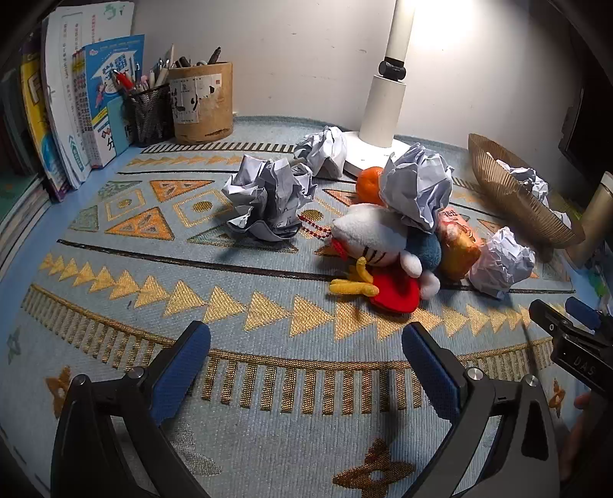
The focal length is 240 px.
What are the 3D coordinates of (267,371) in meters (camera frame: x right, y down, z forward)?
(-0.020, 0.062, 0.115)

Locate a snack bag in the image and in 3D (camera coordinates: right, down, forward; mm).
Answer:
(458, 245), at (104, -7, 135)

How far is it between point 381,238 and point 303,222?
0.077m

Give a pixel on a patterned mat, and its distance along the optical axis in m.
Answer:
[238, 306], 0.139 m

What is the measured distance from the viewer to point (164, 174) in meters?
0.235

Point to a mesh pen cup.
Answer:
(149, 113)

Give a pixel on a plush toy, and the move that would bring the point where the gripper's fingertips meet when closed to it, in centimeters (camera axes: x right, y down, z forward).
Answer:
(376,245), offset (4.4, -4.1, 1.0)

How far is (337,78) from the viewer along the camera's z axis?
0.289m

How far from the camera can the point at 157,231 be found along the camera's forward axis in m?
0.174

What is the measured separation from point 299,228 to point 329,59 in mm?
298

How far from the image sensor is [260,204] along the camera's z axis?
0.153 meters

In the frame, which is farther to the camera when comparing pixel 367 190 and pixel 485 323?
pixel 367 190

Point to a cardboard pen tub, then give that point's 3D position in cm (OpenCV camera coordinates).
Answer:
(201, 103), at (-13.9, -20.7, 24.8)

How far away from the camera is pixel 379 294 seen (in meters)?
0.143

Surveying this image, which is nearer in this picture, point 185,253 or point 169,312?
point 169,312

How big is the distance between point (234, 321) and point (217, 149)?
24.7 cm

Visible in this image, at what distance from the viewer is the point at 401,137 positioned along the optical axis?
0.350m

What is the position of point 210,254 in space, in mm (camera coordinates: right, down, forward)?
(-69, -1, 164)

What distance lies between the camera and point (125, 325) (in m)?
0.117

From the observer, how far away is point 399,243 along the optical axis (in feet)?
0.464

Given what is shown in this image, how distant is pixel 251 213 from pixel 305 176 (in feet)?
0.154

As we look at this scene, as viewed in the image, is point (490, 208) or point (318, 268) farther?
point (490, 208)

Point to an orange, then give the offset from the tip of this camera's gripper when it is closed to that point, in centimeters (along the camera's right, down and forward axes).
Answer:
[369,184], offset (6.0, -10.0, 7.1)
